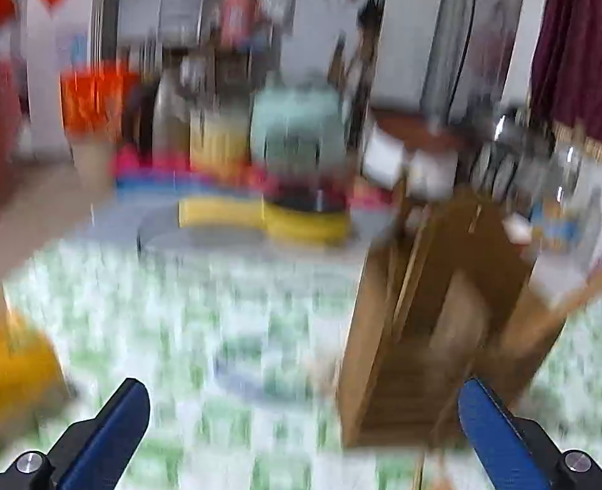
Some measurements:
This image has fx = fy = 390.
distance from camera to the spot at (x=342, y=329): 40.8 centimeters.
depth reading for the spot at (x=253, y=426): 27.8 centimeters.
far object the spot at (x=100, y=451) vs the spot at (x=319, y=123): The spot at (x=319, y=123).
the spot at (x=202, y=10) camera depth: 171.2 centimeters.
depth at the spot at (x=307, y=381): 33.1 centimeters.
camera depth of the spot at (x=155, y=486): 21.4 centimeters.
the spot at (x=342, y=329) / the spot at (x=202, y=10) distance: 194.2 centimeters.
the spot at (x=307, y=381) to the spot at (x=253, y=426) dist: 7.2 centimeters.
